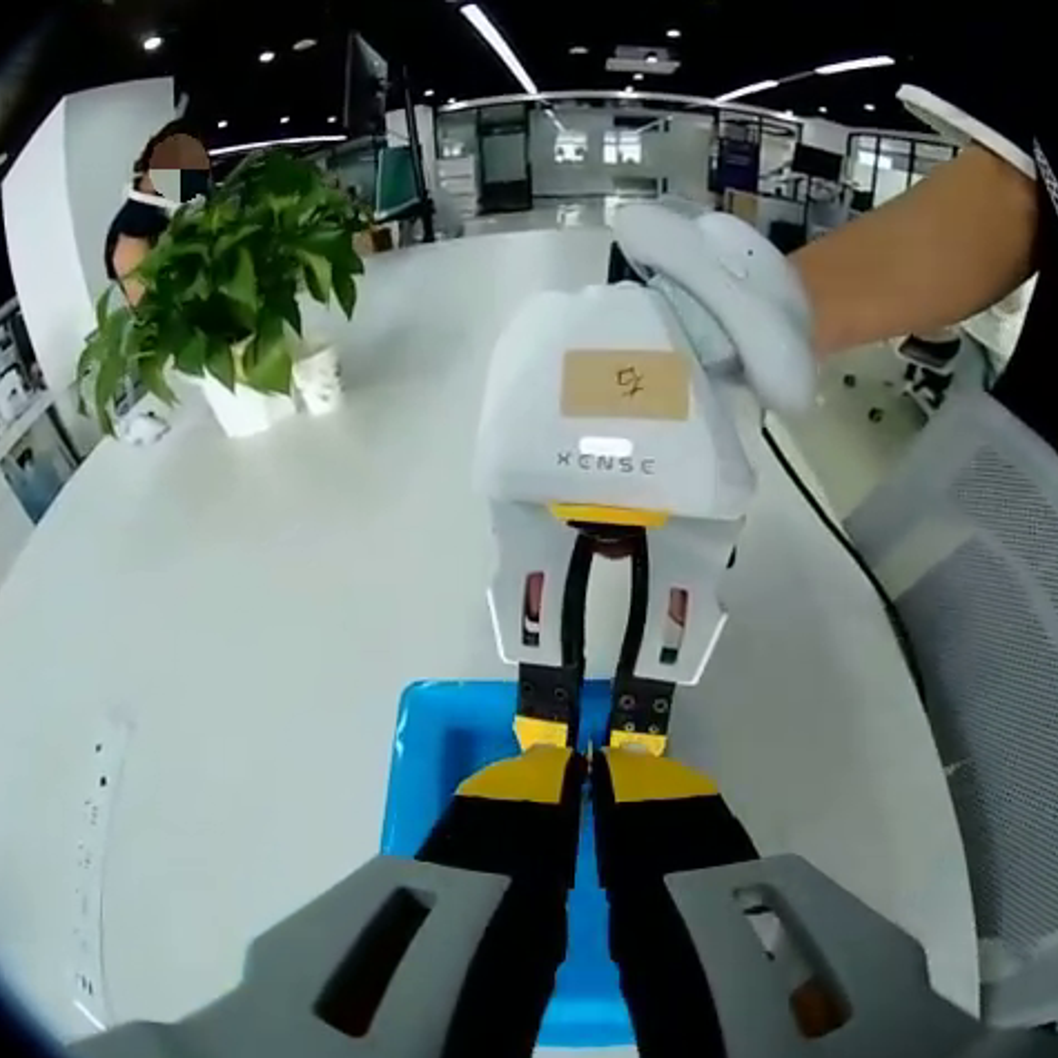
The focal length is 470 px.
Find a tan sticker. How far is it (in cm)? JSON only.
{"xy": [611, 384], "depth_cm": 9.0}
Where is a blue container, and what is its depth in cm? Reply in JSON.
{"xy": [453, 725], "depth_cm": 23.0}
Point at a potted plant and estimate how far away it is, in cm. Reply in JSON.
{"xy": [241, 255], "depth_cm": 28.1}
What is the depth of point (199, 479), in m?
0.418
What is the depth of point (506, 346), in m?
0.104
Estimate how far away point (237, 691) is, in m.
0.247
